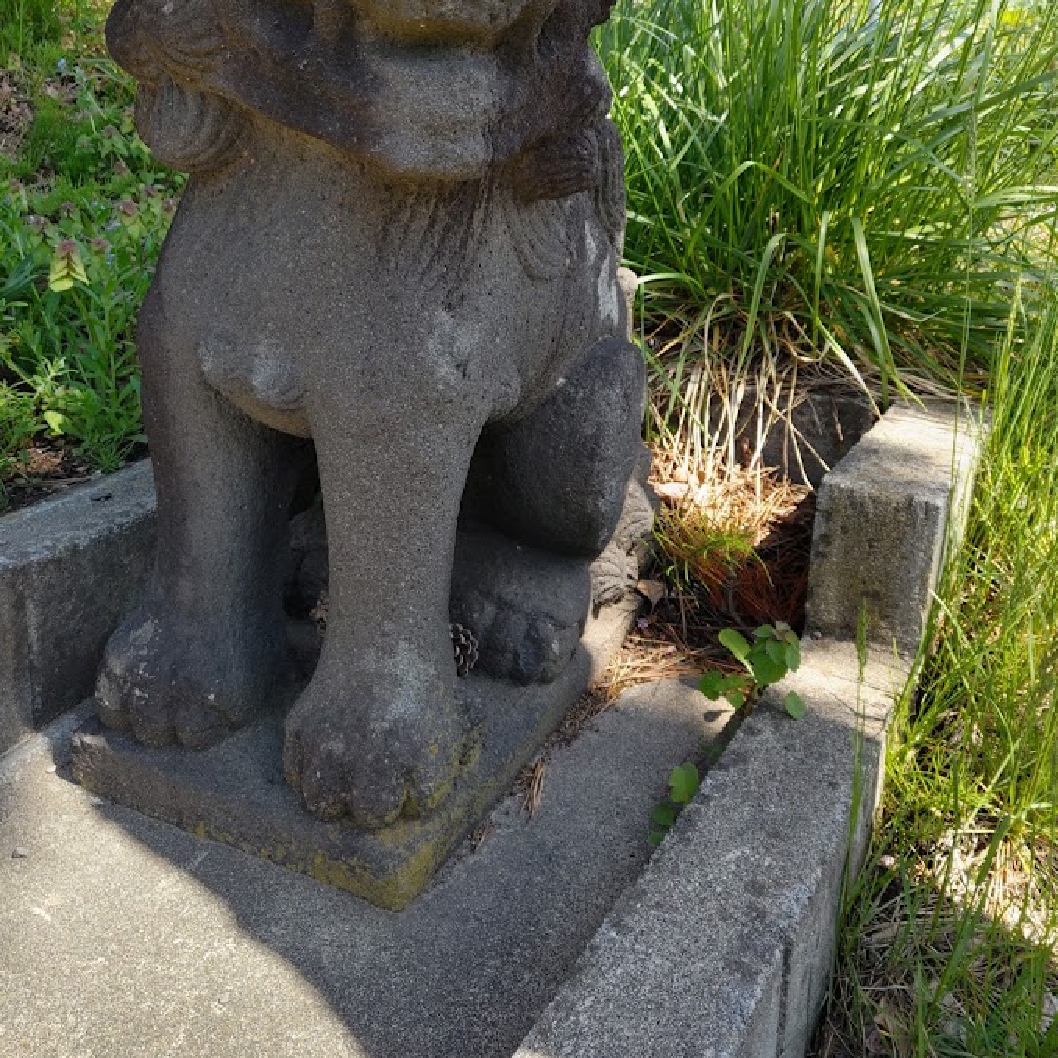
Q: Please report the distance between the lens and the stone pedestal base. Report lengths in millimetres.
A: 1125 mm
